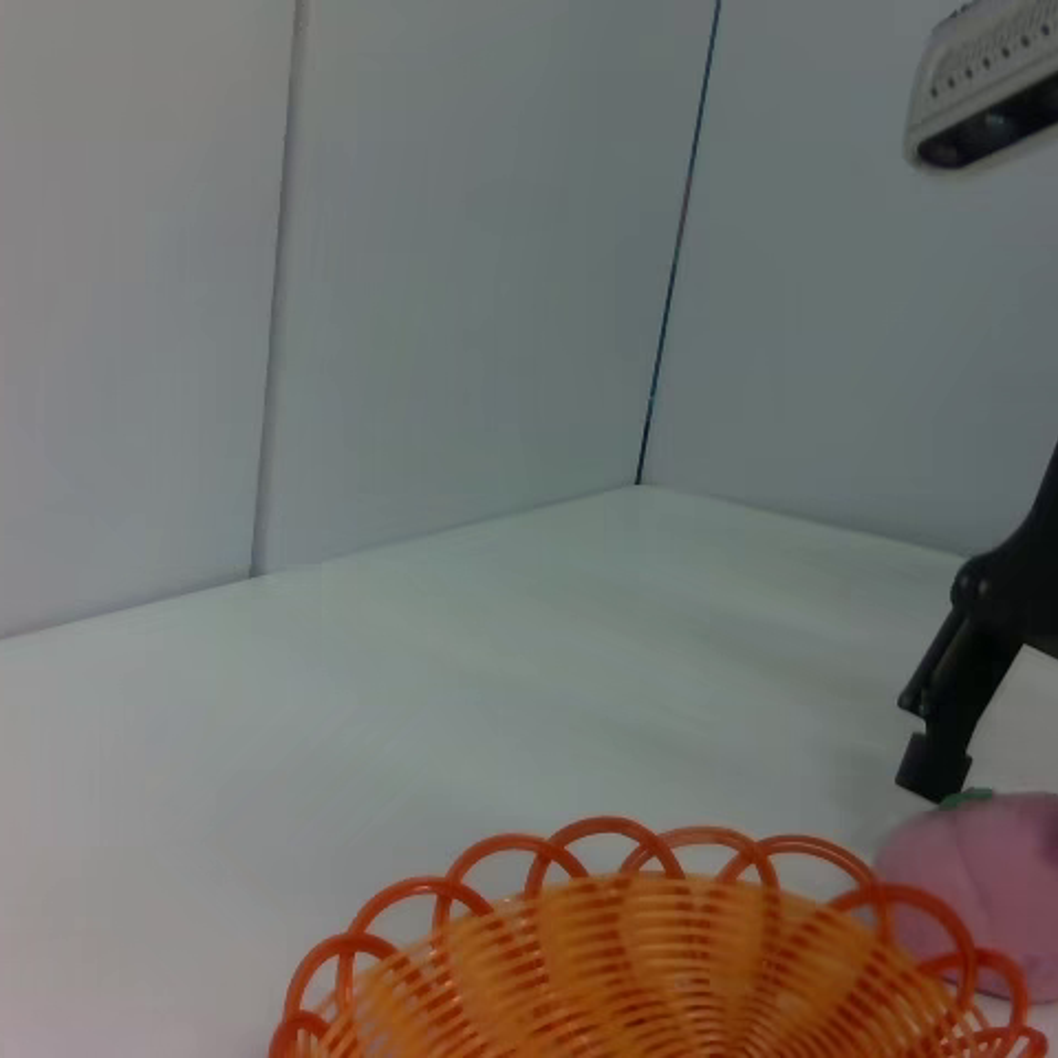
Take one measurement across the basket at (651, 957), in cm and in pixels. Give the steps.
Actual span ≈ 13.7 cm
Edge pixels: (333, 937), (970, 937)
Span in the image = 970 - 333 = 637 px
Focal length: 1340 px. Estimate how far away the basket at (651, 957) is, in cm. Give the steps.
Depth = focal length · actual span / span in the image = 1340 · 13.7 / 637 = 28.8 cm
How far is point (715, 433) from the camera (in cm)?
84.4
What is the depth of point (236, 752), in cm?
44.3
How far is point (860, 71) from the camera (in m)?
0.753
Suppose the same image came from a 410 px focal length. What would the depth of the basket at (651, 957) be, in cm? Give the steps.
Depth = focal length · actual span / span in the image = 410 · 13.7 / 637 = 8.8 cm
